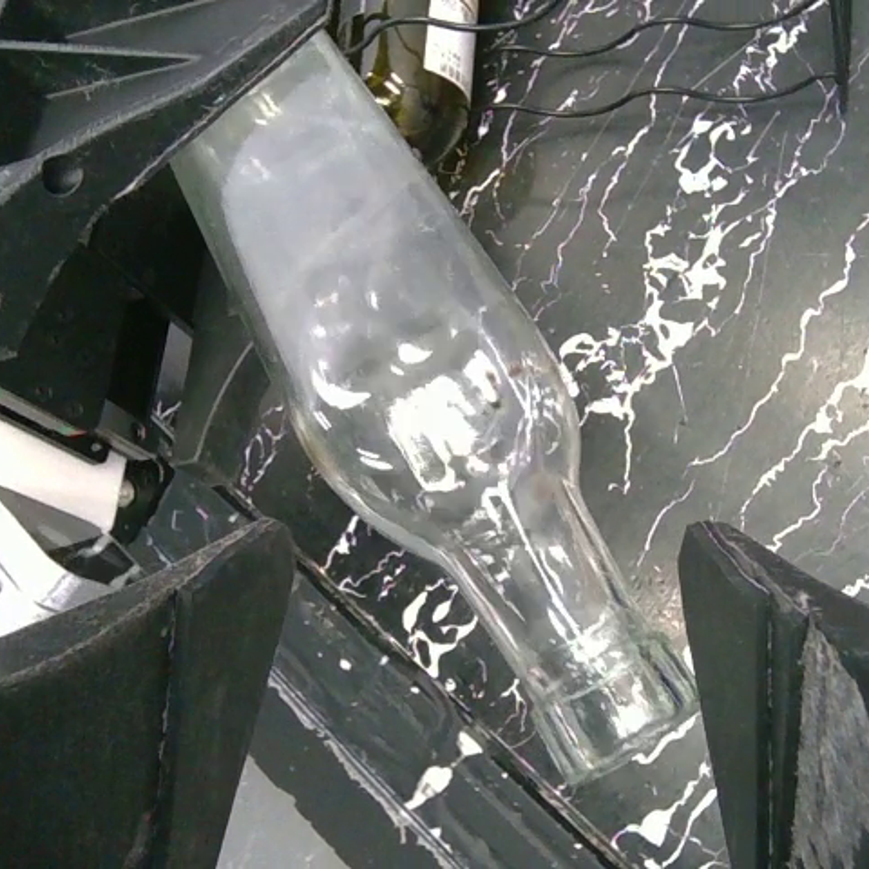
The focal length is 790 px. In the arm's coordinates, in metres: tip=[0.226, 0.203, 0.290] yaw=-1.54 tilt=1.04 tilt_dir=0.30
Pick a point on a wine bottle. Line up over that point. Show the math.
Wine bottle: pixel (417, 58)
Where the gripper would land: (513, 534)
Error right in the image ≈ -0.137 m
Error up in the image ≈ 0.243 m
Image right, in the arm's axes = (cos(yaw), sin(yaw)) = (cos(-1.54), sin(-1.54)) = (0.031, -1.000)
Image up, in the arm's axes = (-sin(yaw), cos(yaw)) = (1.000, 0.031)
Move = error right · image right + error up · image up = -0.137 · (0.031, -1.000) + 0.243 · (1.000, 0.031) = (0.239, 0.145) m
Target = tip + move = (0.226, 0.203) + (0.239, 0.145) = (0.465, 0.348) m
Distance to move = √(0.239² + 0.145²) = 0.280 m
Lined up already (within 0.02 m)? 0.280 ≥ 0.02, so no
